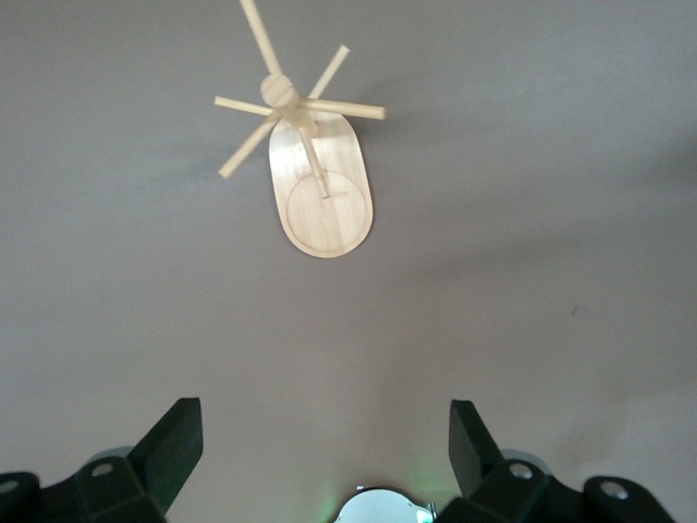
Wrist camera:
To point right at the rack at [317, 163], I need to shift 0.031 meters to the left and 0.154 meters up.
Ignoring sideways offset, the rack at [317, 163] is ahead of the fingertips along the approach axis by 0.354 meters.
